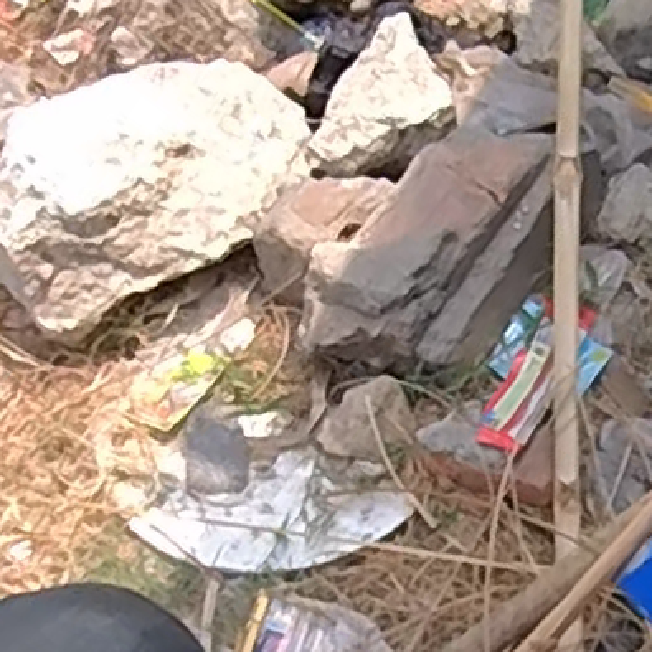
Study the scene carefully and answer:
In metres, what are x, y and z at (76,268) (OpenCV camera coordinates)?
(-0.244, -0.057, 1.053)

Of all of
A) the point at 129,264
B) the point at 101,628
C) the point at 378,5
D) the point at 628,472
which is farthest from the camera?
the point at 378,5

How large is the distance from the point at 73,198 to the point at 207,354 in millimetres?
212

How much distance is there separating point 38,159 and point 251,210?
21.2 centimetres

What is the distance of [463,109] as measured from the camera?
1.23 m

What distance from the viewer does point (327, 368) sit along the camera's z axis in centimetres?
106.1

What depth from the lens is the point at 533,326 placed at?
105.6cm

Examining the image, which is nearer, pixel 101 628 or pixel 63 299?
pixel 101 628

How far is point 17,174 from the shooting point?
3.358 ft

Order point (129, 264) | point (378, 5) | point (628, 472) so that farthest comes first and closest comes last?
point (378, 5) → point (129, 264) → point (628, 472)

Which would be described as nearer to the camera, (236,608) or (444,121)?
(236,608)

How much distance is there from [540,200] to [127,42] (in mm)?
596

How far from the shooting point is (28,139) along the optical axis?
1.06 meters

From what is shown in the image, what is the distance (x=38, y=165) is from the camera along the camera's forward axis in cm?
102.7

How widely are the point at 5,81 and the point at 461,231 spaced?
0.78 m

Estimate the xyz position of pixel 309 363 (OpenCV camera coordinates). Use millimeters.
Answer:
(-16, 39, 1066)

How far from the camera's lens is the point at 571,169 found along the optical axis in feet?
3.34

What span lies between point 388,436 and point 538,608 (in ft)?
0.79

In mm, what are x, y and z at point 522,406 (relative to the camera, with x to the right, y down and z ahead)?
(191, 79, 982)

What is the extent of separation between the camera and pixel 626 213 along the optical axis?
1082 mm

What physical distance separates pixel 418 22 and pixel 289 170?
27.1 cm

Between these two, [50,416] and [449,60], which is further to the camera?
[449,60]

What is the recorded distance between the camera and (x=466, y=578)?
916 mm
